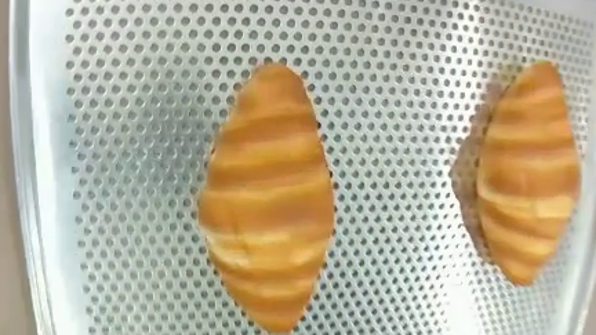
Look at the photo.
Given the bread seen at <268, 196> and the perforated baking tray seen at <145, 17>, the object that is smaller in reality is the bread.
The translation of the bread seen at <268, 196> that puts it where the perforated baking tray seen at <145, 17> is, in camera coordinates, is 0.063 m left, 0.094 m up and 0.007 m forward.
